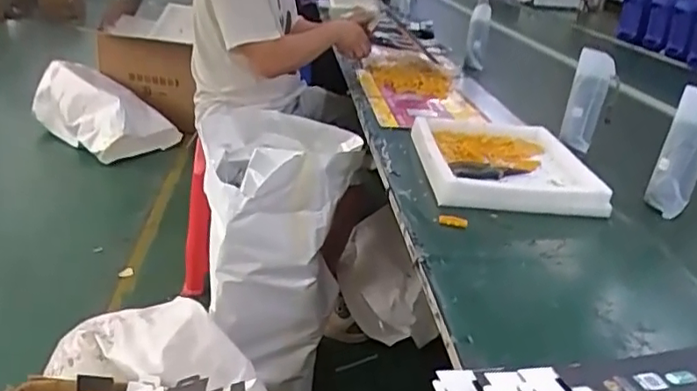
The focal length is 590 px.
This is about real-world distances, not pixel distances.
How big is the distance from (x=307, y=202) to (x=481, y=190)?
0.442 metres

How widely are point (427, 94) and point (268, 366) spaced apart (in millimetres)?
903

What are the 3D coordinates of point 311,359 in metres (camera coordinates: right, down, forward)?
(-0.093, 0.409, 1.473)

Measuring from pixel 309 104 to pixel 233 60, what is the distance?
0.328m

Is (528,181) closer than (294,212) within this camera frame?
Yes

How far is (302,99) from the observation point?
79.65 inches

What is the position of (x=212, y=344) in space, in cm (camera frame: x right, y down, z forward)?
(-30.1, 33.0, 131.6)

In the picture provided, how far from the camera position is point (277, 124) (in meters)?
1.651

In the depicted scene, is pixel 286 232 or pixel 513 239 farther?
pixel 286 232

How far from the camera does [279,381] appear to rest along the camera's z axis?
1.461 metres

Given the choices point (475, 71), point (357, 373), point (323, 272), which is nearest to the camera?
point (323, 272)

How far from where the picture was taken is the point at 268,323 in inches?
55.96

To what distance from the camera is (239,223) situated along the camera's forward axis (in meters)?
1.320

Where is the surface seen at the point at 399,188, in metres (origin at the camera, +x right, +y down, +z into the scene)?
(0.091, -0.012, 1.055)

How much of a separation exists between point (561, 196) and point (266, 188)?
1.986ft

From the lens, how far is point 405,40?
227.6cm

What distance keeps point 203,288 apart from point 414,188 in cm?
125.8

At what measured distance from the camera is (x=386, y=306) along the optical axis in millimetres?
1805

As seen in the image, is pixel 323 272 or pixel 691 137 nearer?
pixel 691 137

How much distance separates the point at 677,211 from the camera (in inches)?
41.80

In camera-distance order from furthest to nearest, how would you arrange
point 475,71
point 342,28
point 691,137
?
point 475,71 → point 342,28 → point 691,137

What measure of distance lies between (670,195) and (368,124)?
0.670 meters

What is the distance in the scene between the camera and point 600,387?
561 mm
